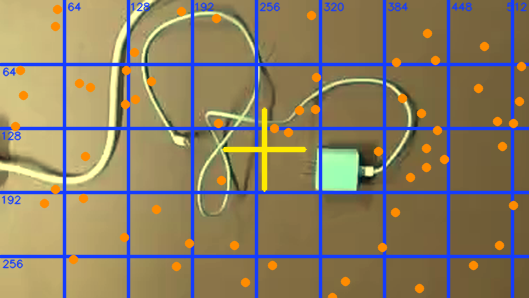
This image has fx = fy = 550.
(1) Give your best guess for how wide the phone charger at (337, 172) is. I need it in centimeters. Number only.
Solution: 4.7
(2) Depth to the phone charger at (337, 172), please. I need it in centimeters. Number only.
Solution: 55.0
